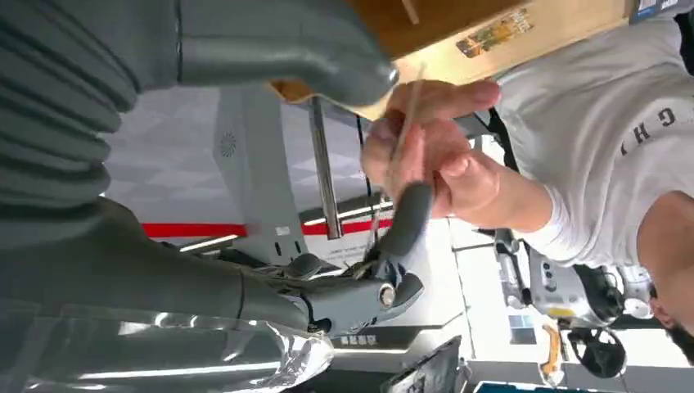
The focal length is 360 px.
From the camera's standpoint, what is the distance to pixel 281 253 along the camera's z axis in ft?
3.960

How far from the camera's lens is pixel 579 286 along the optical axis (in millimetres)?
1463

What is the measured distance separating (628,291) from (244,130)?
1.573m

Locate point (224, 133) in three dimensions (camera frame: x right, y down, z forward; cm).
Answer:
(-45.3, -24.2, 130.0)

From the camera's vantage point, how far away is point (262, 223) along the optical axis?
1.183 metres

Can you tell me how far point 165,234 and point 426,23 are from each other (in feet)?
3.236

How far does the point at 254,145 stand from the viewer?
49.17 inches

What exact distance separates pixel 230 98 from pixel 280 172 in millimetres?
321

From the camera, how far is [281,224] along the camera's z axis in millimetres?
1250

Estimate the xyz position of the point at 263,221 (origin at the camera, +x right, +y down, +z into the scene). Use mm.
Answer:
(-284, 76, 1190)

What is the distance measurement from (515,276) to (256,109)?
1.503 metres

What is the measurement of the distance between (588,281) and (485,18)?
1.645 metres

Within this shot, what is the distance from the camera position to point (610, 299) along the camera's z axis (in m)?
1.412

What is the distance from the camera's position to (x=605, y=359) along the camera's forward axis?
5.022 ft

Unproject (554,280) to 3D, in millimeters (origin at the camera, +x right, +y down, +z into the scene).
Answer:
(896, 354, 1525)

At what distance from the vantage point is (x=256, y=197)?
1198 millimetres

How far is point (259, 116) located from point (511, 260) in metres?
1.442

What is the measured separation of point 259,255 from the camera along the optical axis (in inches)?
46.59
